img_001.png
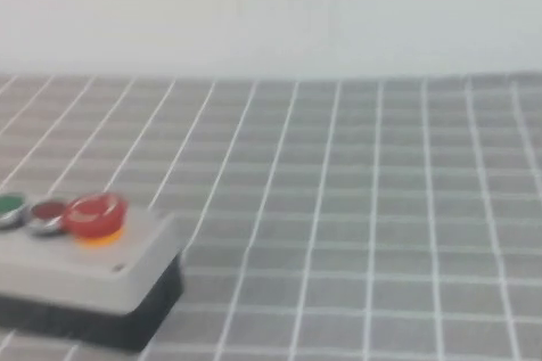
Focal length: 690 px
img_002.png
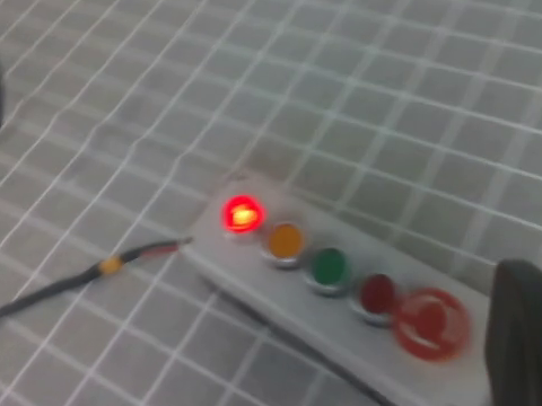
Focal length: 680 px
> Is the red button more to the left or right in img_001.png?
Left.
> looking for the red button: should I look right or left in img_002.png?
Right.
